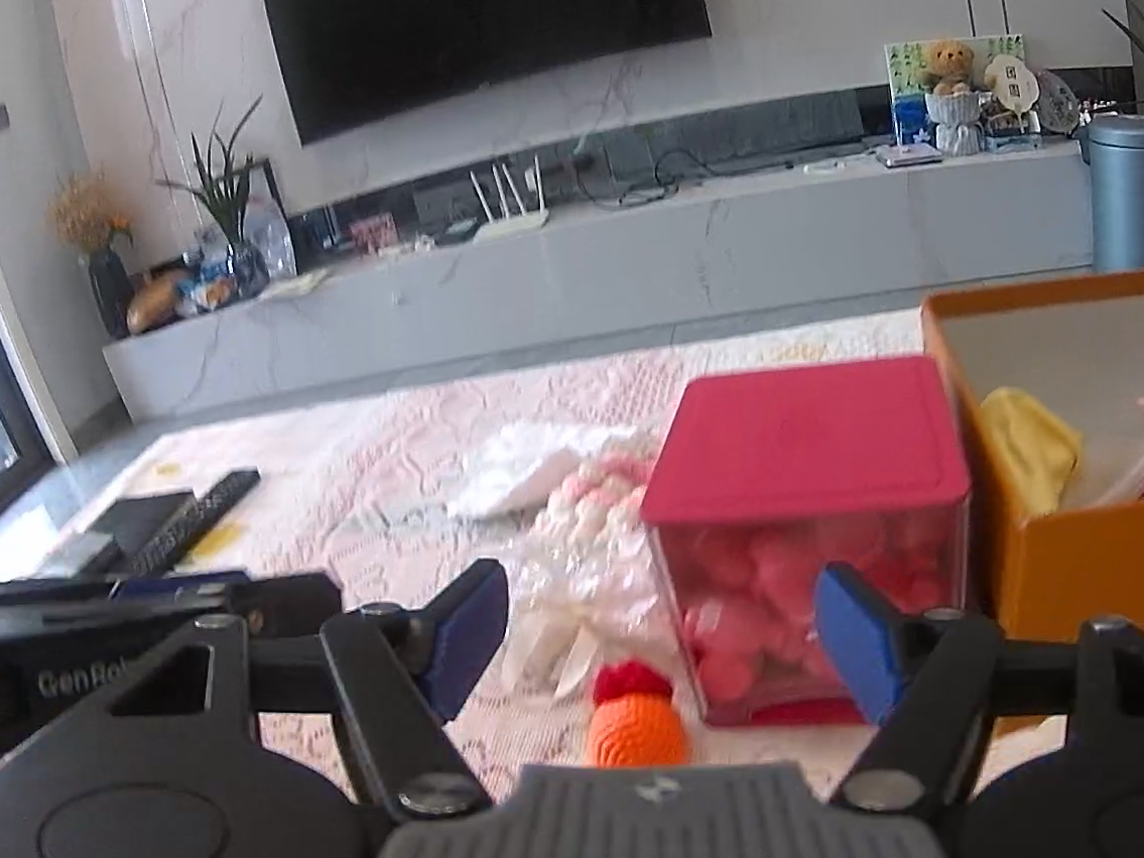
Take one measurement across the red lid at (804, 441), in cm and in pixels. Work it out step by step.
Physical size ~ 11.5 cm
Edges: (660, 454), (956, 429)
Size in the image = sqrt((956 - 660)**2 + (454 - 429)**2) = 297 px
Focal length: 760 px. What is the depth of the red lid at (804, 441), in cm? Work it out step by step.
Depth = focal length * physical size / size in the image = 760 * 11.5 / 297 = 29.4 cm
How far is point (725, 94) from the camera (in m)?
1.842
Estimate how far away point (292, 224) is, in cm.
211.9
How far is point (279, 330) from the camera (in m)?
1.991
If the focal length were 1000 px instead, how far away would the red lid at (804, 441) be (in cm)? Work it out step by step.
Depth = focal length * physical size / size in the image = 1000 * 11.5 / 297 = 38.7 cm
